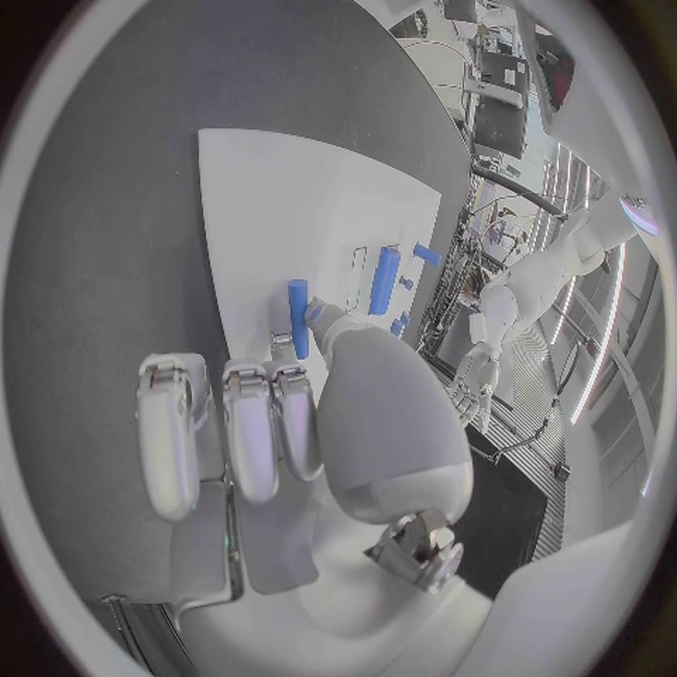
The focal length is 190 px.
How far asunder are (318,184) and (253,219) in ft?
0.173

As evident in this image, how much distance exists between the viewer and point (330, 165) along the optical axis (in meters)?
0.119

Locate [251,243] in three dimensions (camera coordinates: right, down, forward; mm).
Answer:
(-50, -46, 105)

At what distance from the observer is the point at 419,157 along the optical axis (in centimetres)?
19.8

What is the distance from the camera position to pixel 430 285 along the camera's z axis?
0.532 meters

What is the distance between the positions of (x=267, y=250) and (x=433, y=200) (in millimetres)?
319

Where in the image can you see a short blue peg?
[296, 299]

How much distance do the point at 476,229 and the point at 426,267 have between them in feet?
1.878

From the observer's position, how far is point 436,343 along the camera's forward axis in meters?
0.917

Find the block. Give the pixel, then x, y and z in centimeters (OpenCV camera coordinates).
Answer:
[384, 278], at (5.5, -5.1, 19.6)

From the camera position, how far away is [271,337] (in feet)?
0.480

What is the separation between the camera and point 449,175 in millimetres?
301

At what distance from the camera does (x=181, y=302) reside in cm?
9.1

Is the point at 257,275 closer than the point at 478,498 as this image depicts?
Yes

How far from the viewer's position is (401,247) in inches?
9.66

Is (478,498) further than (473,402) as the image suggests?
Yes

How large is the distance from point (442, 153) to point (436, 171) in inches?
1.42

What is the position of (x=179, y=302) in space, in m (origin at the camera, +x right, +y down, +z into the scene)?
(-0.090, -0.017, 0.090)

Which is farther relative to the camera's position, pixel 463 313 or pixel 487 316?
pixel 463 313
